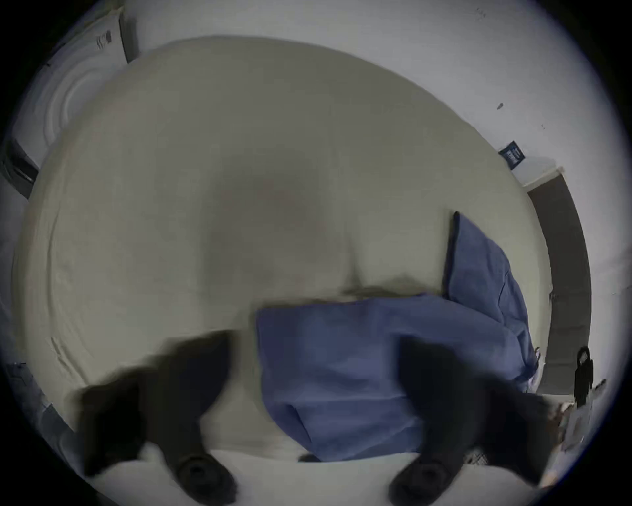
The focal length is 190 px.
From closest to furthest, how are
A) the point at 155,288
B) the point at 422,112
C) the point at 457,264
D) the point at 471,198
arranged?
the point at 155,288 → the point at 457,264 → the point at 471,198 → the point at 422,112

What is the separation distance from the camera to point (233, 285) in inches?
5.51

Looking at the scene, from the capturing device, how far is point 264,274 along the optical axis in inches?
5.83

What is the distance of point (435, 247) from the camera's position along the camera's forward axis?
0.20 meters

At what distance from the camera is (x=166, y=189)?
0.459ft

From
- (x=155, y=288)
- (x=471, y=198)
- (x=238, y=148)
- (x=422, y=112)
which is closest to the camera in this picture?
(x=155, y=288)

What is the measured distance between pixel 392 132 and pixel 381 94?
5.98 inches

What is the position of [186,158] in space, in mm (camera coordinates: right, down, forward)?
(-139, -102, 152)

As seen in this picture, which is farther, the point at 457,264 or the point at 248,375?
the point at 457,264

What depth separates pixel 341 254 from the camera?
0.547 feet

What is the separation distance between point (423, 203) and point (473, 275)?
0.13 meters

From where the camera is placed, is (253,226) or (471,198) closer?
(253,226)

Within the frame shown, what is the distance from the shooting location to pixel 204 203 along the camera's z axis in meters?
0.15

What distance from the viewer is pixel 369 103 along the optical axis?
25.4cm

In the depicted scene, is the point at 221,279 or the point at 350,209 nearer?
the point at 221,279

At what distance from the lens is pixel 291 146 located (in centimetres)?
18.4

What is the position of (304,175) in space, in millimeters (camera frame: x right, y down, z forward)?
(-12, -80, 178)

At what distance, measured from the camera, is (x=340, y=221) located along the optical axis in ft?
0.57

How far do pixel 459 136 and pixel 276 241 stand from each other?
567 millimetres

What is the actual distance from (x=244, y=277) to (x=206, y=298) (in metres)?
0.04

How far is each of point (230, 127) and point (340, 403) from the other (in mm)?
307

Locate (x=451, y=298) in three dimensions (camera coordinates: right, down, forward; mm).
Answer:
(167, 55, 187)

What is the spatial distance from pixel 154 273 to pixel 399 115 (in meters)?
0.44
